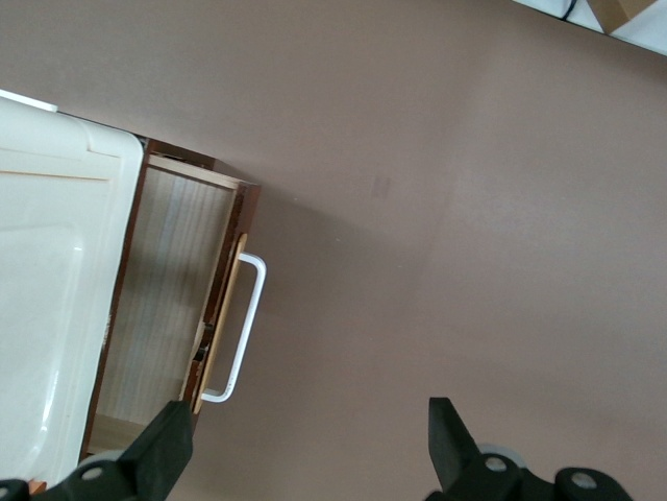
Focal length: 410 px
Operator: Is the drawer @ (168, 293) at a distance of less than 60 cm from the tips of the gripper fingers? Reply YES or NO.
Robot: YES
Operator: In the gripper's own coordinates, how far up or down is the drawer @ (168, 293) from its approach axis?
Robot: 3.3 cm down
